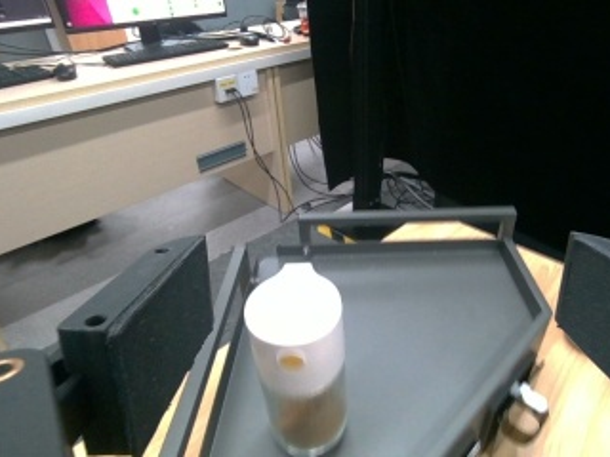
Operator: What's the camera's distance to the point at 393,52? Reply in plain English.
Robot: It's roughly 1.58m from the lens.
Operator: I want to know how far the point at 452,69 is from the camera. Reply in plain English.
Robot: That's 1.37m.
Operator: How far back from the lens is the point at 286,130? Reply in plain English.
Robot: Close to 2.02m.
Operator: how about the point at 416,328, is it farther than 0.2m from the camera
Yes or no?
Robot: yes
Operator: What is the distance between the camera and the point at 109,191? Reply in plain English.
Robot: Estimated at 1.59m.
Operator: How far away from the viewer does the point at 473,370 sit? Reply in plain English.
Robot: It's about 0.36m away.
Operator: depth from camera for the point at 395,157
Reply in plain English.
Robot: It's about 1.79m away.
